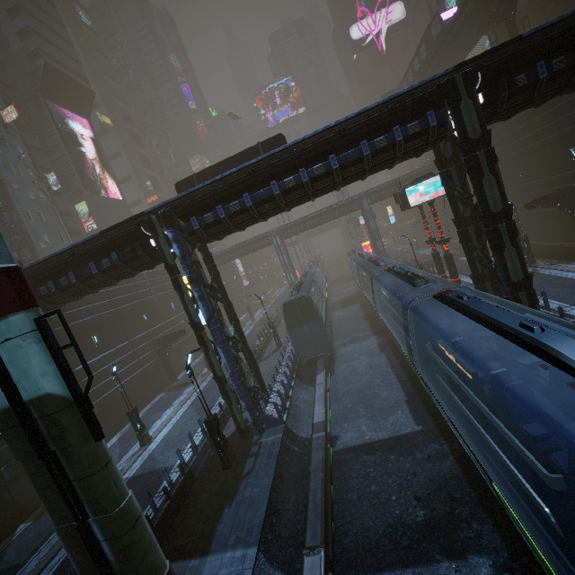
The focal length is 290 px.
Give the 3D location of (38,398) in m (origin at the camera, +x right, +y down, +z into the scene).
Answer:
(-5.98, 2.66, 6.89)

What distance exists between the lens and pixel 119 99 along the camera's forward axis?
241 ft

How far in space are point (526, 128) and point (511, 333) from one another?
29417mm

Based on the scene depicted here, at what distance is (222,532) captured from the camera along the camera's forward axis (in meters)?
9.95

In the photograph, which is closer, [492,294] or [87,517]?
[87,517]

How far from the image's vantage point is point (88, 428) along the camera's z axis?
23.7 feet

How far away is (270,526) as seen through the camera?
9.83 metres

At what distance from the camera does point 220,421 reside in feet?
54.6

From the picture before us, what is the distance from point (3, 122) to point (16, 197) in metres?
10.3

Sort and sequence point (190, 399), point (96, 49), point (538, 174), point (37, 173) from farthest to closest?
point (96, 49), point (37, 173), point (538, 174), point (190, 399)

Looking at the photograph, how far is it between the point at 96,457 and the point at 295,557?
688cm

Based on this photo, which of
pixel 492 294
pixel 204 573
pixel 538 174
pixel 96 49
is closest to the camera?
pixel 204 573

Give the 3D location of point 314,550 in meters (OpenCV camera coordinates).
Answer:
(0.82, 7.82, 8.55)

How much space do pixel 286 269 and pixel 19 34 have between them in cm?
4976

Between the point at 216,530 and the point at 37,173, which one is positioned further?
the point at 37,173

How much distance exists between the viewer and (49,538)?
13.1m

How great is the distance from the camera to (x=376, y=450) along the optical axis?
40.4 feet

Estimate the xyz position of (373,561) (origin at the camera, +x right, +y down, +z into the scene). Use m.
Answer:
(2.49, 7.98, 8.36)

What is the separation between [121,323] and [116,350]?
9.38 ft

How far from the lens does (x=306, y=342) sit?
70.6 feet

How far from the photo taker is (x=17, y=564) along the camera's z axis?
1227 cm

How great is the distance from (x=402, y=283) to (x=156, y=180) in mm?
78260

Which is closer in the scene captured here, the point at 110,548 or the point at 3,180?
the point at 110,548
